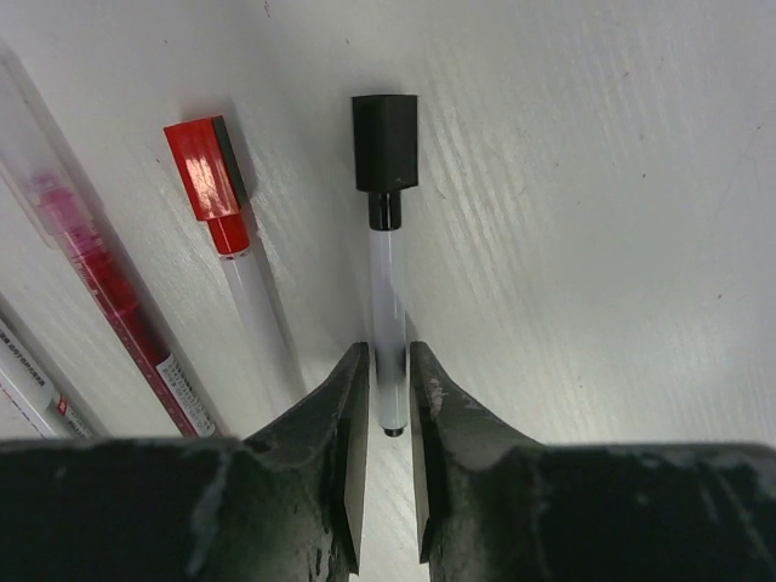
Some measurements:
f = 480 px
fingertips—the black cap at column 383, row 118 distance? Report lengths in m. 0.071
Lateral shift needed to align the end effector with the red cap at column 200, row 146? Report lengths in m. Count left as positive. 0.043
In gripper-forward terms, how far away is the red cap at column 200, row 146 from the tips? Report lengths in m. 0.015
